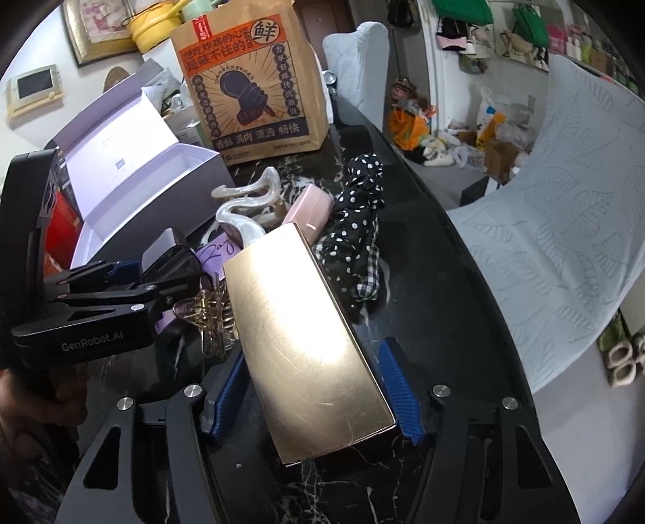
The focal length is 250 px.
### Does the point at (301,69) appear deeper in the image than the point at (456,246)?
Yes

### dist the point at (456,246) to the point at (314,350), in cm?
13.2

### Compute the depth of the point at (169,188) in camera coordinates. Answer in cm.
20.0

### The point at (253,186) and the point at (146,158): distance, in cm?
30.3

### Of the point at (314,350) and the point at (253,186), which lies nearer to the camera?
point at (314,350)

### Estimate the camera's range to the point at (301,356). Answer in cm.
8.8

